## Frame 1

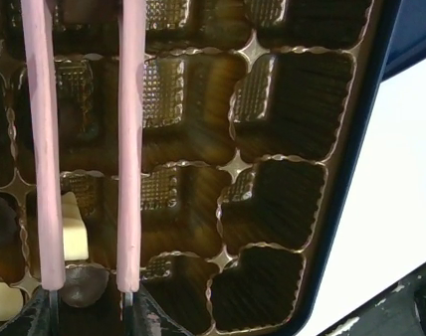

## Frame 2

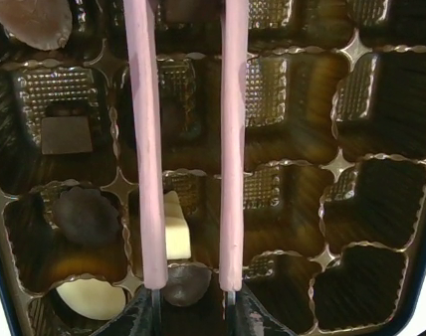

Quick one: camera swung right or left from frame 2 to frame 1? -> Right.
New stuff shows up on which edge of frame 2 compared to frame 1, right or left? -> Left.
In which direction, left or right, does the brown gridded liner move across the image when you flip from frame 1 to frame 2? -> Right.
